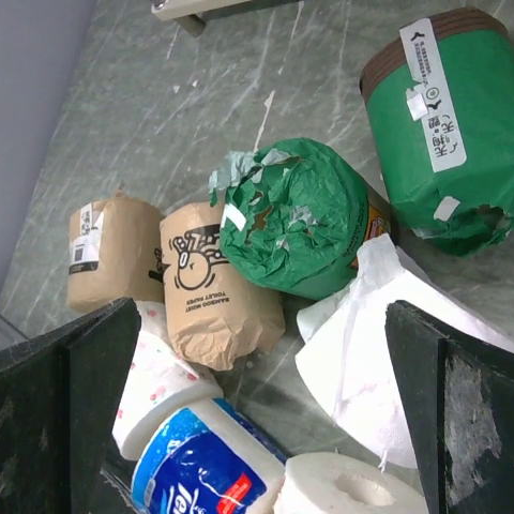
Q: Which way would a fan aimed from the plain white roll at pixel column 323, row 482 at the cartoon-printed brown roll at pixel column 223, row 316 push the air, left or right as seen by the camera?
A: left
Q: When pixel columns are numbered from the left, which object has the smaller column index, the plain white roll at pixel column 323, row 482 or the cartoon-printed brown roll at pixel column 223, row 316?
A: the cartoon-printed brown roll
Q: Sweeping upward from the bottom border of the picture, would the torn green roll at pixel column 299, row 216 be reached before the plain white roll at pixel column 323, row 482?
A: no
